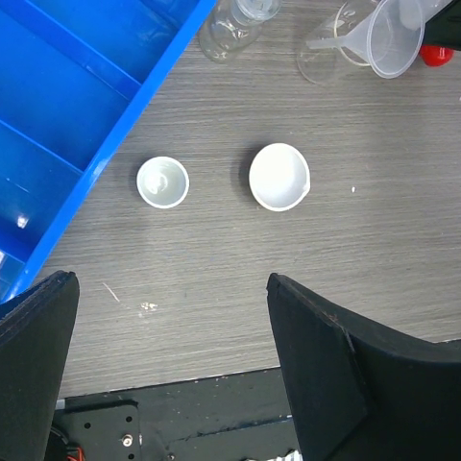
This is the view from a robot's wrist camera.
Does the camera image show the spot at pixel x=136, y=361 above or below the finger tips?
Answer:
below
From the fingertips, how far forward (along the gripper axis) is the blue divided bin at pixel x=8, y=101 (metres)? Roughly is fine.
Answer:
roughly 0.22 meters
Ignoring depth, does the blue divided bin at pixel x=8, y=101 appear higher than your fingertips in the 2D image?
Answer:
yes
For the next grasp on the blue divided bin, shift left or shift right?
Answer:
left
